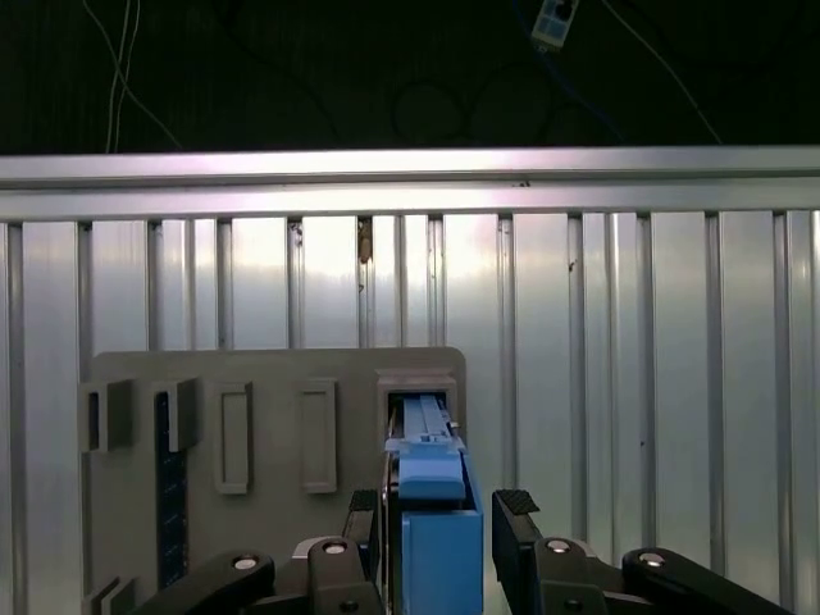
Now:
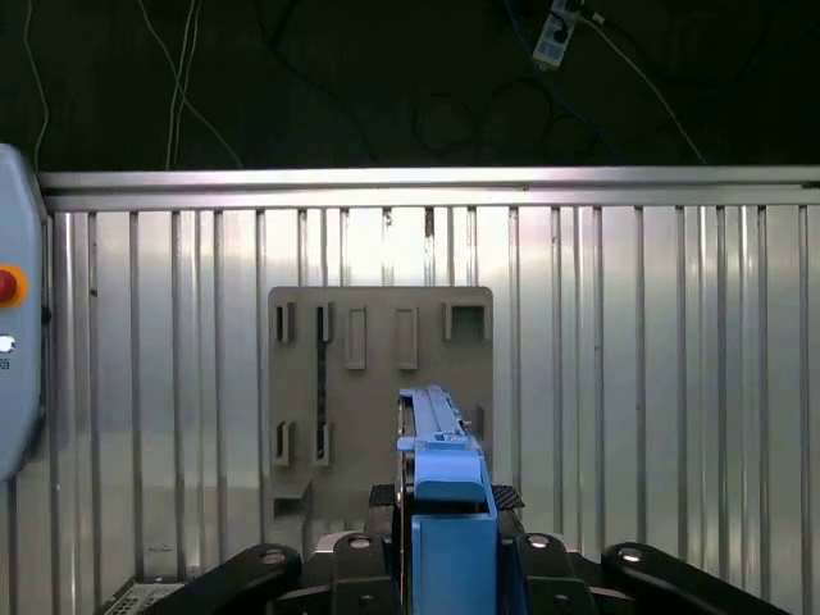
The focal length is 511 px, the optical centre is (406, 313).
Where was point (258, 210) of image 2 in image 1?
[81, 223]
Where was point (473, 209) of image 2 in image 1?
[438, 218]
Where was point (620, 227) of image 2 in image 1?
[681, 246]
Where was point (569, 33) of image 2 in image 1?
[573, 9]
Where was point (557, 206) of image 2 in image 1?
[578, 213]
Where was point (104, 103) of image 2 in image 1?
[31, 92]
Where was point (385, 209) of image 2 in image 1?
[291, 219]
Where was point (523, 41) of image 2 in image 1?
[519, 18]
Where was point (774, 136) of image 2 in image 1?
[813, 126]
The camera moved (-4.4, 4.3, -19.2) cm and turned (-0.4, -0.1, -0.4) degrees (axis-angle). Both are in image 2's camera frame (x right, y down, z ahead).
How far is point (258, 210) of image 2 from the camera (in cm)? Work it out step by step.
Match in image 1: (81, 223)
Lens distortion: small
With the camera's turn undone = (81, 223) rotated by (0.4, 0.1, 0.4) degrees = (82, 217)
Shift in x = 82 − 258 = -176 px
Pixels from centre = 82 − 406 = -324 px
Depth = (focal length × move right − pixels from centre × move ahead) ÷ shift = (511 × (-4.4) − (-324) × (-19.2)) ÷ (-176) = (-2248.4 − 6220.8) ÷ (-176) = -8469.2 ÷ (-176) = 48.1 cm
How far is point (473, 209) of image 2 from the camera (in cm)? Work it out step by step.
Match in image 1: (438, 218)
Lens distortion: small
With the camera's turn undone = (438, 218) rotated by (0.4, 0.1, 0.4) degrees = (440, 215)
Shift in x = 440 − 473 = -33 px
Pixels from centre = 440 − 406 = 34 px
Depth = (focal length × move right − pixels from centre × move ahead) ÷ shift = (511 × (-4.4) − 34 × (-19.2)) ÷ (-33) = (-2248.4 − (-652.8)) ÷ (-33) = -1595.6 ÷ (-33) = 48.4 cm
